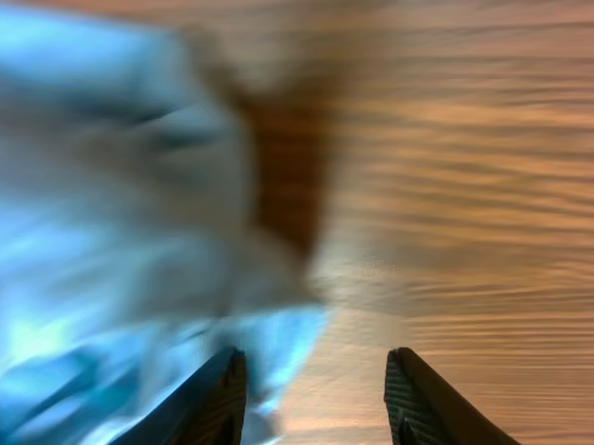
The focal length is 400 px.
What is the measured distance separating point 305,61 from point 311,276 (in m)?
0.084

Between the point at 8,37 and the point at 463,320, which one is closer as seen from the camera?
the point at 8,37

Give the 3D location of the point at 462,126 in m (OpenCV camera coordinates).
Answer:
(0.056, -0.033, 0.133)

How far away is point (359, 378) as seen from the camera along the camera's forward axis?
19.4 cm

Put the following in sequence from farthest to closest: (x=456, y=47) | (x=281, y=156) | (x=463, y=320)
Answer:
(x=463, y=320) → (x=281, y=156) → (x=456, y=47)

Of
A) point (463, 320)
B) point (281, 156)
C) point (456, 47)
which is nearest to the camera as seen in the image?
point (456, 47)

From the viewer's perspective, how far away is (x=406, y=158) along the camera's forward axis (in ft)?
0.459

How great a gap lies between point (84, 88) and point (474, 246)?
0.495 feet

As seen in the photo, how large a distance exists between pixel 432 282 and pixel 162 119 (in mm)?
121

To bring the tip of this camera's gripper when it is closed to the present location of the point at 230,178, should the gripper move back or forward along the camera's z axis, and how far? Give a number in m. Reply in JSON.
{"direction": "forward", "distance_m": 0.049}

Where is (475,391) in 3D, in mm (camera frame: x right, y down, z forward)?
(88, 83, 193)

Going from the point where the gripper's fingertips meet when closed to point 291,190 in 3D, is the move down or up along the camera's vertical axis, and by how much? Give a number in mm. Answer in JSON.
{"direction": "up", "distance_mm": 46}

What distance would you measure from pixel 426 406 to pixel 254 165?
0.102 metres

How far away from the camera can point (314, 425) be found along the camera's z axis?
0.698 feet

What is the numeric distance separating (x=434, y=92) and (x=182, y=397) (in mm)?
114

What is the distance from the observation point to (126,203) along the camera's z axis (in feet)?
0.460

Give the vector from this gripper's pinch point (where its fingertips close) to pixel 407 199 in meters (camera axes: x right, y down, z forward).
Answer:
(0.037, -0.043, 0.053)

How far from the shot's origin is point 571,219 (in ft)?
0.480

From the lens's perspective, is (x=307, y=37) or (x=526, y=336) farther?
(x=526, y=336)

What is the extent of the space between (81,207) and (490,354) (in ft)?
0.593

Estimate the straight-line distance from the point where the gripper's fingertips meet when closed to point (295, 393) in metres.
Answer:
0.118

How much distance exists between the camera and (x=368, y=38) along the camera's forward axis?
12.3 centimetres

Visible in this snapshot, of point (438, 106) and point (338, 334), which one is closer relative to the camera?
point (438, 106)

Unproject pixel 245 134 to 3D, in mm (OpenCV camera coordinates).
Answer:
(-18, -31, 140)

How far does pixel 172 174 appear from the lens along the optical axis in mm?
142

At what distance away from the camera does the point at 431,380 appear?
73mm

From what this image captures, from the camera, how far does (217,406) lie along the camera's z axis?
0.075 meters
